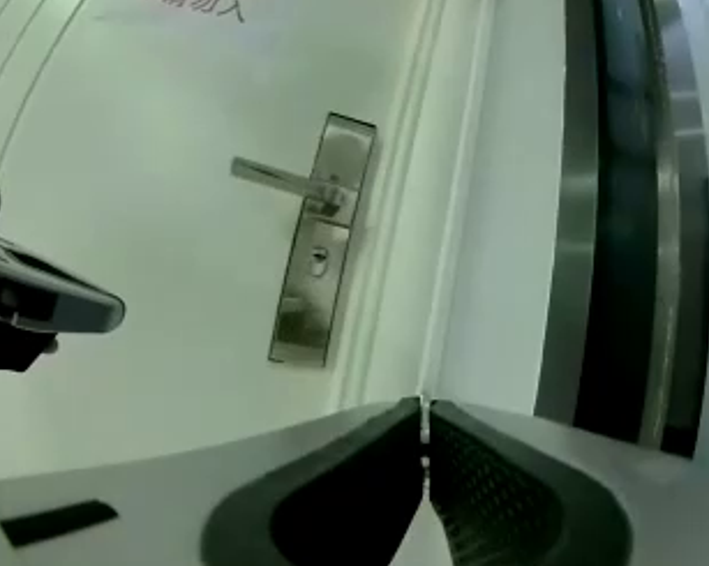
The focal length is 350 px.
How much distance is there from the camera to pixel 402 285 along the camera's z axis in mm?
433

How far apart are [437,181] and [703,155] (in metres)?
0.434

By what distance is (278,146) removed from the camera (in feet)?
1.470

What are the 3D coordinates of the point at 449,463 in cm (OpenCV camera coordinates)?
(2.7, 5.5, 9.9)

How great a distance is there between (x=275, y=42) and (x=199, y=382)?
0.470 m

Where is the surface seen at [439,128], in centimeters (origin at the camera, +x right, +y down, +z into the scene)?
(11.3, -21.4, 44.0)

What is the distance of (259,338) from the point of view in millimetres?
444

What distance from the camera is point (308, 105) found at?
0.454m

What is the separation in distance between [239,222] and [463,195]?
0.961ft

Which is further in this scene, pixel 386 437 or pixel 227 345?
pixel 227 345

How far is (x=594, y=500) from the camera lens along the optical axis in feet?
0.169

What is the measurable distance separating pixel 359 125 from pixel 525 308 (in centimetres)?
36.3

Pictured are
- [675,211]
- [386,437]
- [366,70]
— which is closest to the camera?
[386,437]

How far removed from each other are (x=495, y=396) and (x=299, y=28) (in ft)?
2.015

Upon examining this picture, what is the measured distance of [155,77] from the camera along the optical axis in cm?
41.3

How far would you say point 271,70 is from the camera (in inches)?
17.46

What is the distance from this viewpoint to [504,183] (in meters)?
0.475

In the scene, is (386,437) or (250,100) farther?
(250,100)

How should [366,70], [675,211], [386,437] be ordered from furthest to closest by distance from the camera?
[366,70], [675,211], [386,437]

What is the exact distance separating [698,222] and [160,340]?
0.730m

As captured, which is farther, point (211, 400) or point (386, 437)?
point (211, 400)

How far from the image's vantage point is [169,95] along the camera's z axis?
0.419 m

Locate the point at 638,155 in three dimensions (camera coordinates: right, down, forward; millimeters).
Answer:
(425, -187, 395)
